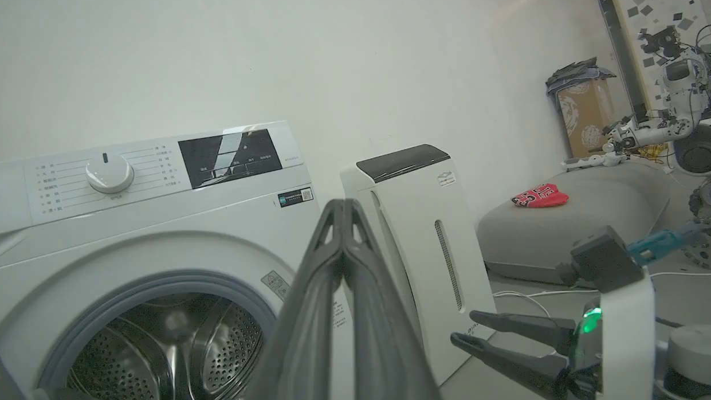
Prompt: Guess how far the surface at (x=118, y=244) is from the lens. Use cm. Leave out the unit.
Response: 37

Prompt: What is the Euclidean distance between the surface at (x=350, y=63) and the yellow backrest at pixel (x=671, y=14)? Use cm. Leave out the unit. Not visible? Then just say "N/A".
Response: N/A

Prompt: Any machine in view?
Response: Yes

